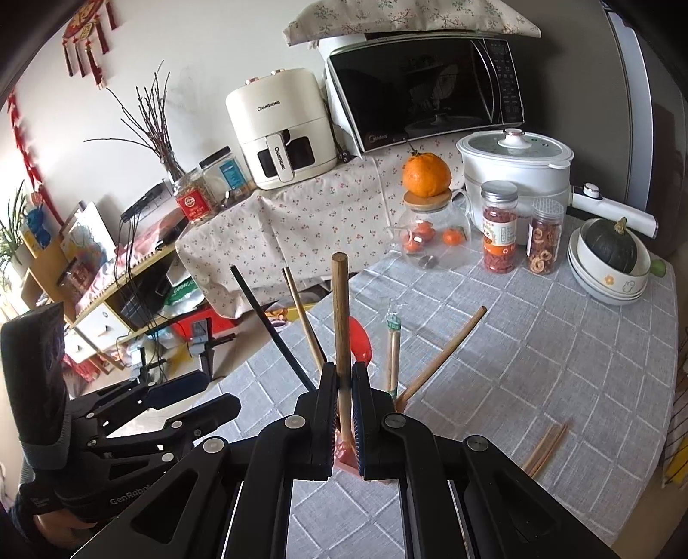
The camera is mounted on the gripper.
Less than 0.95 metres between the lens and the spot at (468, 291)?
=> yes
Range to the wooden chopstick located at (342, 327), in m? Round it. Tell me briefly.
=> About 0.11 metres.
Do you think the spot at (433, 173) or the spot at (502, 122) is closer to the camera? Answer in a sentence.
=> The spot at (433, 173) is in front.
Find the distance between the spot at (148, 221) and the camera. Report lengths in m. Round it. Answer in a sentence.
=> It's roughly 0.80 metres from the lens.
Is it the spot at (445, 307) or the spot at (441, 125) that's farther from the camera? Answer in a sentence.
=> The more distant is the spot at (441, 125).
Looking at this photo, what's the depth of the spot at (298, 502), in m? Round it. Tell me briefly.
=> 0.25 metres from the camera.
